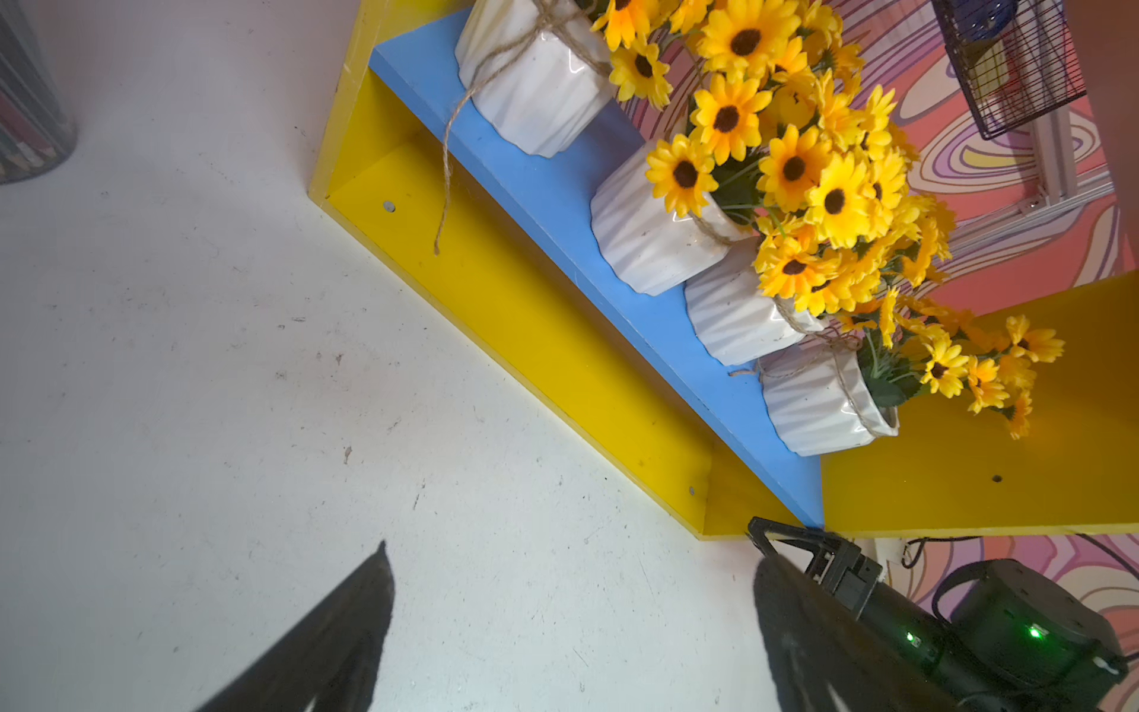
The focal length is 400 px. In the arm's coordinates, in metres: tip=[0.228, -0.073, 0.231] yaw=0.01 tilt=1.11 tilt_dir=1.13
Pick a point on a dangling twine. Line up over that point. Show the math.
Dangling twine: at (551, 23)
Where the gripper would land: (336, 569)
Offset right in the image: about -0.011 m, ignoring height (the point only appears right of the landing spot because of the viewpoint)
Offset up in the image: about 0.213 m
Image right, in the arm's axes = (cos(yaw), sin(yaw)) = (cos(0.01), sin(0.01)) = (1.000, 0.010)
Image up, in the arm's axes = (-sin(yaw), cos(yaw)) = (-0.010, 1.000)
Move = offset right * image right + offset up * image up = -0.011 * (1.000, 0.010) + 0.213 * (-0.010, 1.000) = (-0.013, 0.213) m
Target = tip + move = (0.228, -0.073) + (-0.013, 0.213) = (0.215, 0.140) m
Length of the move = sqrt((-0.013)^2 + 0.213^2) = 0.213 m
Lined up already (within 0.02 m)? 0.213 >= 0.02, so no
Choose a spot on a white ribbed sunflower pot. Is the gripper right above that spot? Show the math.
White ribbed sunflower pot: at (824, 413)
Where the gripper would land: (336, 569)
Offset right in the image: about 0.288 m
Offset up in the image: about 0.103 m
Image right, in the arm's axes = (cos(yaw), sin(yaw)) = (cos(0.01), sin(0.01)) = (1.000, 0.010)
Image up, in the arm's axes = (-sin(yaw), cos(yaw)) = (-0.010, 1.000)
Move = offset right * image right + offset up * image up = 0.288 * (1.000, 0.010) + 0.103 * (-0.010, 1.000) = (0.287, 0.106) m
Target = tip + move = (0.228, -0.073) + (0.287, 0.106) = (0.515, 0.033) m
Length of the move = sqrt(0.287^2 + 0.106^2) = 0.306 m
Lined up (within 0.02 m)? 0.306 >= 0.02, so no
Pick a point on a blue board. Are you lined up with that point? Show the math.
Blue board: at (543, 188)
Where the gripper would land: (336, 569)
Offset right in the image: about 0.039 m
Offset up in the image: about 0.207 m
Image right, in the arm's axes = (cos(yaw), sin(yaw)) = (cos(0.01), sin(0.01)) = (1.000, 0.010)
Image up, in the arm's axes = (-sin(yaw), cos(yaw)) = (-0.010, 1.000)
Move = offset right * image right + offset up * image up = 0.039 * (1.000, 0.010) + 0.207 * (-0.010, 1.000) = (0.037, 0.207) m
Target = tip + move = (0.228, -0.073) + (0.037, 0.207) = (0.265, 0.134) m
Length of the move = sqrt(0.037^2 + 0.207^2) = 0.210 m
Lined up (within 0.02 m)? 0.210 >= 0.02, so no
